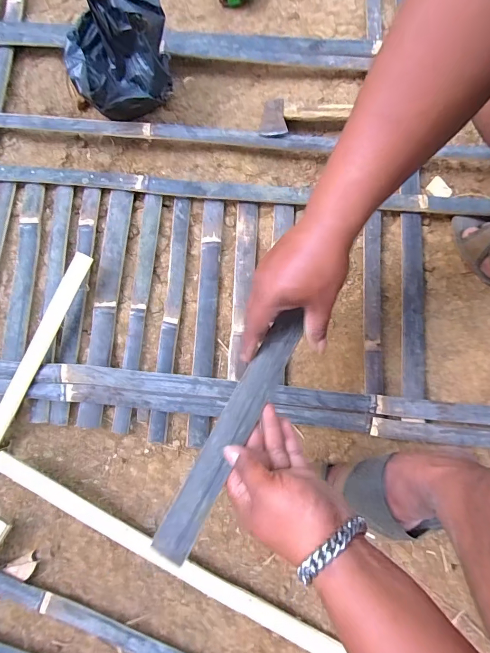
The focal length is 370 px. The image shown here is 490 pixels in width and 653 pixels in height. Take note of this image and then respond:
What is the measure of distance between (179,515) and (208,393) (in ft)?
0.708

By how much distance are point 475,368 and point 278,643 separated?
473 mm

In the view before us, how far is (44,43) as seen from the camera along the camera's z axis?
660 millimetres

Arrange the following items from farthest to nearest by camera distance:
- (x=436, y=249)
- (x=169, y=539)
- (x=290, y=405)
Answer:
1. (x=436, y=249)
2. (x=290, y=405)
3. (x=169, y=539)

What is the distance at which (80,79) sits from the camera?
22.30 inches

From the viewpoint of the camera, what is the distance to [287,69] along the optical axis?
2.126 feet

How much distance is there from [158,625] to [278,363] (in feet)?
1.320

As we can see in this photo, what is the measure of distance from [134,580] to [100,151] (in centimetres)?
66.9

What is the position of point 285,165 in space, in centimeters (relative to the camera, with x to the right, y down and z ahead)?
(6.7, -27.0, 62.5)

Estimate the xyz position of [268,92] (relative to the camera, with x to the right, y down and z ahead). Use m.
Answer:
(0.041, -0.412, 0.654)

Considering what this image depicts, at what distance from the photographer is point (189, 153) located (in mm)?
632

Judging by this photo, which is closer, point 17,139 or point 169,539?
point 169,539

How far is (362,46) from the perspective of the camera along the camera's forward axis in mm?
617

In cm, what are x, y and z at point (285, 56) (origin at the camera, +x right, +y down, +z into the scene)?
(6.9, -45.6, 62.8)

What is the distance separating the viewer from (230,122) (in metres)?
0.646

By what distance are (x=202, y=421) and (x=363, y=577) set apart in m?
0.330

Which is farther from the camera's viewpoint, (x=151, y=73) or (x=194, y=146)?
(x=194, y=146)

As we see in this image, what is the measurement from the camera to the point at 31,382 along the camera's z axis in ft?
1.771

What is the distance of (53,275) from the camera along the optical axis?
0.581 m

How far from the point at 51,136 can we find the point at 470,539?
0.803 metres

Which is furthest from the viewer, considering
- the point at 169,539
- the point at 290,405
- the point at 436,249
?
the point at 436,249

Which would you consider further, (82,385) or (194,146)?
(194,146)

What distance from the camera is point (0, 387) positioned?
547 mm
